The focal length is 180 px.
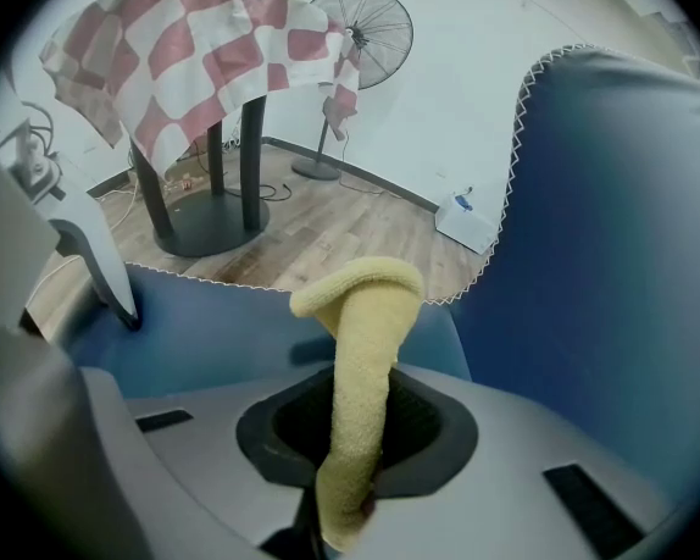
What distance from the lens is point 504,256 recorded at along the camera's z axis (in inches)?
4.85

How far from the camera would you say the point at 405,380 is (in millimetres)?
81

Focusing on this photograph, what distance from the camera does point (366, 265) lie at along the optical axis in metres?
0.098

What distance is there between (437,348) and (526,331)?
79 mm

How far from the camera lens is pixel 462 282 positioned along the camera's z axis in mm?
1055

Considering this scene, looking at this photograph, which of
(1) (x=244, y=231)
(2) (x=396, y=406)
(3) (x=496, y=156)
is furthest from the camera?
(3) (x=496, y=156)

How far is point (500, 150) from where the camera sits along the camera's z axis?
99.2cm

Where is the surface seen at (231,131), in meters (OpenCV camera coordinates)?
(-1.169, -1.402, 1.294)

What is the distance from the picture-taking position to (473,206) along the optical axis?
1388 mm

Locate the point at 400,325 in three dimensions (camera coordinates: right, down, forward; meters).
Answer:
(0.026, 0.024, 0.094)

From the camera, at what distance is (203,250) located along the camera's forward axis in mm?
651

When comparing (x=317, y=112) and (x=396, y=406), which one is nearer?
(x=396, y=406)

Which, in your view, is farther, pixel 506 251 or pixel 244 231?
pixel 244 231

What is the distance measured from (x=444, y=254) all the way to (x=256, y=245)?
1154 mm

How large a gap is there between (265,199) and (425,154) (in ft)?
4.232

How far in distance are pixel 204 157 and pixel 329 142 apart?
109.1 cm

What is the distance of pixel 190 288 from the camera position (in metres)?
0.130

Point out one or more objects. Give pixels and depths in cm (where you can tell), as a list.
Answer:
- backrest (614, 225)
- wood-plank floor (321, 231): 94.6 cm
- yellow terry cloth (360, 360): 8.6 cm
- black pedestal fan (360, 37)
- red-and-white checked cloth (187, 55)
